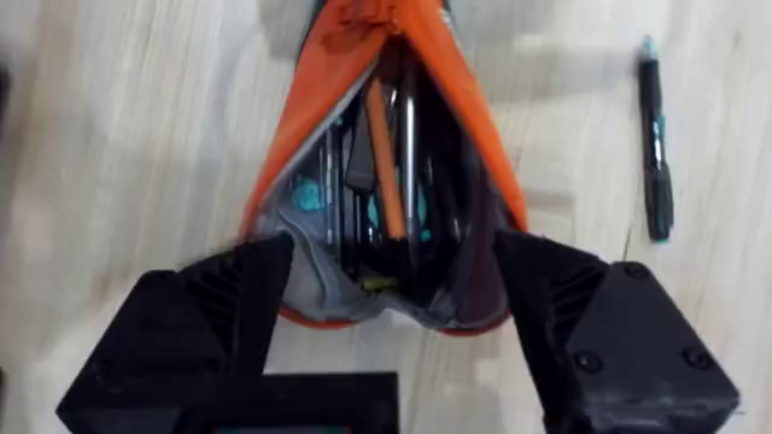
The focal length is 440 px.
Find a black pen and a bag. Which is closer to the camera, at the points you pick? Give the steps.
Black pen: at (653, 116), depth ≈ 30.7 cm
Bag: at (374, 37), depth ≈ 21.7 cm
Depths: 21.7 < 30.7
Closer to the camera: bag
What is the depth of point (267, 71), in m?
0.279
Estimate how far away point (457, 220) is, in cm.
25.7
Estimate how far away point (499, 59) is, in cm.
29.9
